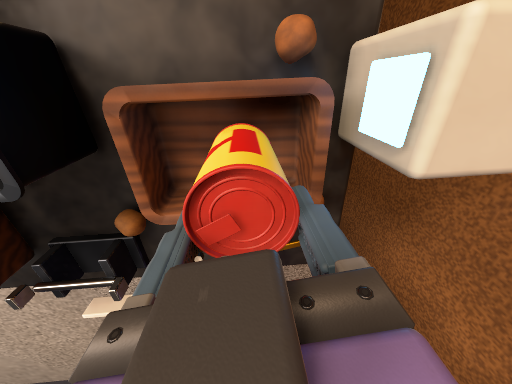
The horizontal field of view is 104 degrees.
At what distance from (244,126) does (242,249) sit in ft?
0.400

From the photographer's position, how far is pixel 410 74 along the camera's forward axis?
0.158 m

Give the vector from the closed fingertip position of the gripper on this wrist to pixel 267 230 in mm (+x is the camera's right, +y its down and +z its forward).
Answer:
(14, 9, -32)

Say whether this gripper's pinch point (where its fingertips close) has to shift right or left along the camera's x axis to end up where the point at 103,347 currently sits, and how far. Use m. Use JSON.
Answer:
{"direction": "left", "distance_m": 0.039}

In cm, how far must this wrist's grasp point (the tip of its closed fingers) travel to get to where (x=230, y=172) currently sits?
5.7

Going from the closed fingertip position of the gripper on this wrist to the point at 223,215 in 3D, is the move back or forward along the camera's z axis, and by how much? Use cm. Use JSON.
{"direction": "back", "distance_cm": 3.8}

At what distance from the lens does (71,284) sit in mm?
316

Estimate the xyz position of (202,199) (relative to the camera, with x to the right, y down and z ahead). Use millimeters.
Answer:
(-30, 4, 113)

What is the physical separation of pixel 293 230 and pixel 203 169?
6.6 cm

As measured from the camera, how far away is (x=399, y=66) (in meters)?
0.168

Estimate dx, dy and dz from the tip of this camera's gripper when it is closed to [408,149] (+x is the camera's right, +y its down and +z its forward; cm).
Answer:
(13.7, -5.1, 1.5)

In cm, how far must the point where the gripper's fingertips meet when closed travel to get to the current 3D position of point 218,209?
4.3

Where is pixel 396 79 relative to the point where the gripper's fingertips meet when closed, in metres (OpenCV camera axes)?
(0.127, -0.110, 0.015)

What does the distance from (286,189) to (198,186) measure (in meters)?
0.048

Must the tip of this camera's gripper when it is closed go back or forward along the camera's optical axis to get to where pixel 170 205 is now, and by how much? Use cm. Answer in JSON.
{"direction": "forward", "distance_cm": 12.8}

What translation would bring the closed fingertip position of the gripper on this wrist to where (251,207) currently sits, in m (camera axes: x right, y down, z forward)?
(0.005, -0.006, -0.040)

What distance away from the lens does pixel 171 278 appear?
2.02 inches

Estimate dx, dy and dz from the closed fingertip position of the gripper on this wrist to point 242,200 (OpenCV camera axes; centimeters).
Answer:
(0.0, -1.0, -4.2)

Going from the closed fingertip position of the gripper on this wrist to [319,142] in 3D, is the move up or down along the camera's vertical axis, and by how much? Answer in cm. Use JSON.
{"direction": "up", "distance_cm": 7.1}

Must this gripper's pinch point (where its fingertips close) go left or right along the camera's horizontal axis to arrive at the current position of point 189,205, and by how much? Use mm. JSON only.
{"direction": "left", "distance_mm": 30}
